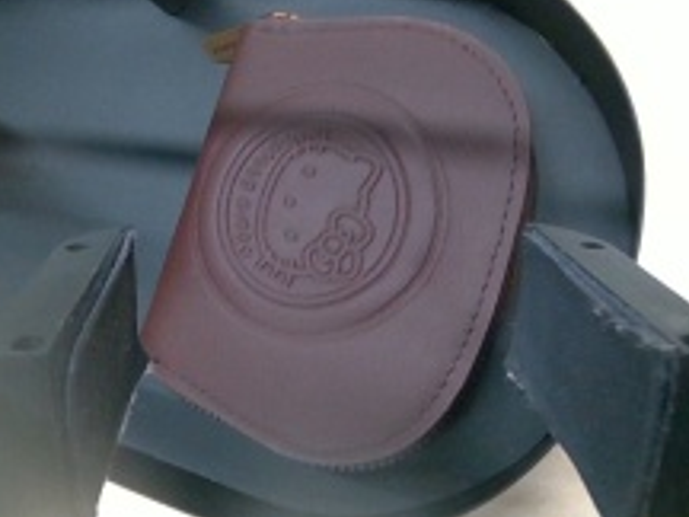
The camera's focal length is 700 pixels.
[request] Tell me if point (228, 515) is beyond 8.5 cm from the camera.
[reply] yes
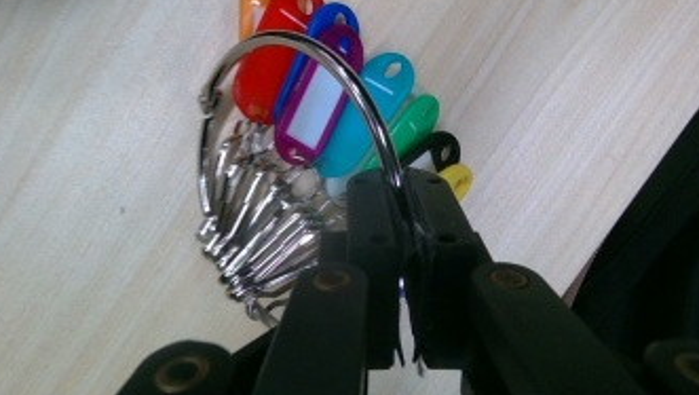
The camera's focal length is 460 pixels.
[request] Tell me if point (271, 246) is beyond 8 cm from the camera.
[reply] yes
